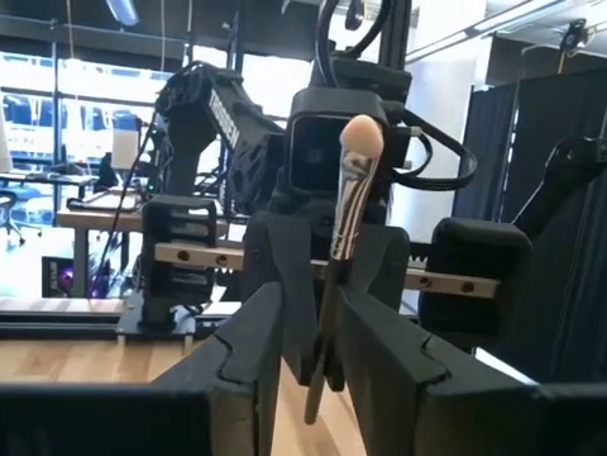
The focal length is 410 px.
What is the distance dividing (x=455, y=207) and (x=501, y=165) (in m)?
0.449

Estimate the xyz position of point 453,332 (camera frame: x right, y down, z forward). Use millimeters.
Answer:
(76, 53, 213)

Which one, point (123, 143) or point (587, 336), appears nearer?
point (587, 336)

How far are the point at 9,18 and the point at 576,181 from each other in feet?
15.085

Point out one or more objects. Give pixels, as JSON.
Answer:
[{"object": "makeup brush", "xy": [338, 228]}]

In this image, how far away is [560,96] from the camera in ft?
7.579

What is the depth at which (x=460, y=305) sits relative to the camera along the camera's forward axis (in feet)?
0.688

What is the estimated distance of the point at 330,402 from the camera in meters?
0.544

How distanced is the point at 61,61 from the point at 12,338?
395.4 cm

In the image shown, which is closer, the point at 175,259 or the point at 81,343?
the point at 175,259

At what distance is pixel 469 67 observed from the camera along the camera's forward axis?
3.509 m

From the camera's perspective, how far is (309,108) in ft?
0.637

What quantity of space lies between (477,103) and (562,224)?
40.14 inches

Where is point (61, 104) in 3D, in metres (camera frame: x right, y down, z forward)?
(-2.299, -1.171, 3.717)

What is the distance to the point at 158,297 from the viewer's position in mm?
221

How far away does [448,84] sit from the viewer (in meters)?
3.584

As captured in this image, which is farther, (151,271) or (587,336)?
(587,336)

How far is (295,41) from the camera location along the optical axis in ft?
12.638
